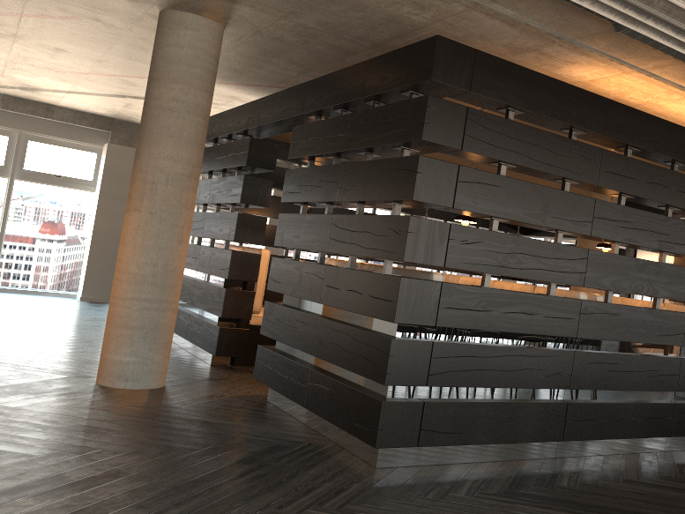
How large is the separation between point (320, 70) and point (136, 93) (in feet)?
13.9

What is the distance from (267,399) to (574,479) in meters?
2.85

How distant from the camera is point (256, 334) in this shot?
27.8 feet

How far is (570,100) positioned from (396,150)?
1303mm

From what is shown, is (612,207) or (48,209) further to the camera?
(48,209)

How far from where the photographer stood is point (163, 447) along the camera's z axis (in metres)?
4.93

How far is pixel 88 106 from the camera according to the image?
1318 cm

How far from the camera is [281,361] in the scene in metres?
6.32

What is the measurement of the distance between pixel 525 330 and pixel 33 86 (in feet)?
31.1

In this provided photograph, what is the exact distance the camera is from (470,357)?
488 cm

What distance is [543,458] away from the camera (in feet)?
17.2

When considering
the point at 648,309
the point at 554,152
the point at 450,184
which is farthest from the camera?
the point at 648,309

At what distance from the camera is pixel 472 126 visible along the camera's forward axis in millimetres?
4794

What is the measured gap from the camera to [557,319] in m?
5.16

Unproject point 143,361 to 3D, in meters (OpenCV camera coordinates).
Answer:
(-1.52, 0.84, 6.71)

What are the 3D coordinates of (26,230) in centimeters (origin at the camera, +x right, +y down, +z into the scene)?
(-493, -44, 1422)

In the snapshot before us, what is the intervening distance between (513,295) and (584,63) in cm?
209

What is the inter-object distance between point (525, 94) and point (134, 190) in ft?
11.2

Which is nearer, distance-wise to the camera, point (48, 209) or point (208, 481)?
point (208, 481)

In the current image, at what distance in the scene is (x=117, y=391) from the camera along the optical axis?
653 cm

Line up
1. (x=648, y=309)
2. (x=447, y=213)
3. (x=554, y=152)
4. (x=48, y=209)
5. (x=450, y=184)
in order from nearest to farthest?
1. (x=450, y=184)
2. (x=554, y=152)
3. (x=648, y=309)
4. (x=447, y=213)
5. (x=48, y=209)

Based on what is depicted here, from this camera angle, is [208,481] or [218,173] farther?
[218,173]

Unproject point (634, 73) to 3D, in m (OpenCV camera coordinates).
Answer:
(2.31, -1.51, 5.61)
